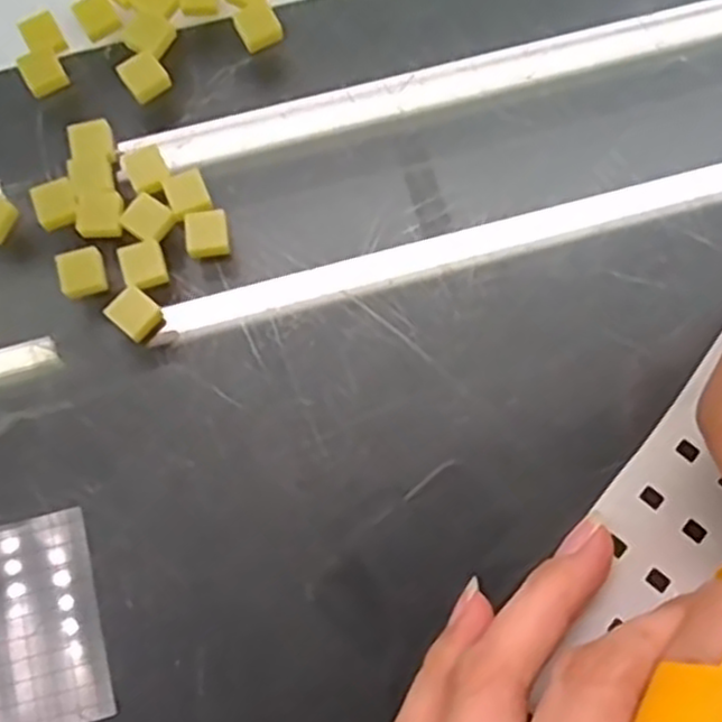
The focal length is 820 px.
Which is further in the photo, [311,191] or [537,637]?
[311,191]

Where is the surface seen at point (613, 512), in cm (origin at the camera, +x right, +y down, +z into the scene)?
(5.9, 3.5, 19.1)

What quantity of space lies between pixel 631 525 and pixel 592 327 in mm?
582

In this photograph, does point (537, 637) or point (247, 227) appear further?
point (247, 227)

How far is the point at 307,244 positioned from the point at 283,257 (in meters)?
0.036

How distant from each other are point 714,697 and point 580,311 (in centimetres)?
63.4

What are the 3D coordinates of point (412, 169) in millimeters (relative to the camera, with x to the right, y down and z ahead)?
(65, -244, 1048)

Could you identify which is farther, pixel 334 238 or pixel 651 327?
pixel 334 238

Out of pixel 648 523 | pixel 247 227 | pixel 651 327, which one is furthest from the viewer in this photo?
pixel 247 227

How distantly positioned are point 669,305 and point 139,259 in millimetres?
633

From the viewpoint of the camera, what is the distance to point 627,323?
749 mm

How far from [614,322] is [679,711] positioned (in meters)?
0.641

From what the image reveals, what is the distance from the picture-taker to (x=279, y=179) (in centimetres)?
102.7

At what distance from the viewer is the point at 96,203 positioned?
0.692ft

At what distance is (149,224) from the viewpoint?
20.9 cm

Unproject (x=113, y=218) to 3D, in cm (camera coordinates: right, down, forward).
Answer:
(-6.4, -3.7, 21.0)

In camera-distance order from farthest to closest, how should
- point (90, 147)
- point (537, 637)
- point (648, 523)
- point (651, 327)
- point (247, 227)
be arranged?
point (247, 227) → point (651, 327) → point (90, 147) → point (648, 523) → point (537, 637)

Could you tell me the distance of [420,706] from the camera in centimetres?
17.0

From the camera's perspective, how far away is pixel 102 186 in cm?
21.2

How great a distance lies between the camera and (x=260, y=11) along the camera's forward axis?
0.225m

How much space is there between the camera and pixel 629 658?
15.5 cm

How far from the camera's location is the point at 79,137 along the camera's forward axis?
8.48 inches

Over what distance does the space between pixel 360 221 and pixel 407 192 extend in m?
0.071
